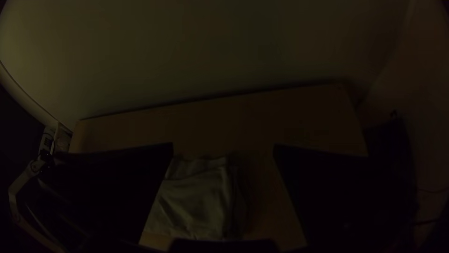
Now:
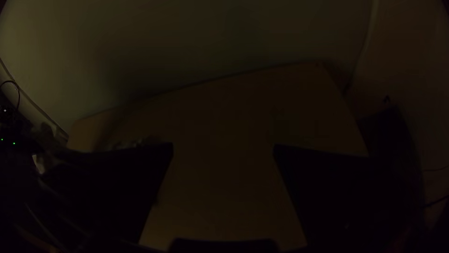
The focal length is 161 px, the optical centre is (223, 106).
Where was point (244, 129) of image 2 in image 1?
[264, 157]
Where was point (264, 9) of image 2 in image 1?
[297, 25]
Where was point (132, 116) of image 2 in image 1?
[140, 126]
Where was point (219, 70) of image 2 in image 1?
[238, 84]
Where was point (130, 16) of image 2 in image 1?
[138, 20]
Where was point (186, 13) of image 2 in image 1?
[207, 22]
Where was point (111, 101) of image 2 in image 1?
[116, 105]
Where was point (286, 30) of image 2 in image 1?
[315, 49]
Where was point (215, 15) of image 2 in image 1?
[242, 27]
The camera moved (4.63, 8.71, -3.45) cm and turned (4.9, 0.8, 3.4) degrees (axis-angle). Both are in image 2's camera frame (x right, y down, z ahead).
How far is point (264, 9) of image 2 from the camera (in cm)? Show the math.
In image 1: (297, 25)
Lens distortion: too large to triangulate
Depth by eye ≈ 35.1 cm
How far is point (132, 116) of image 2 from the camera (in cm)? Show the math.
In image 1: (140, 126)
Lens distortion: too large to triangulate
Depth by eye ≈ 49.9 cm
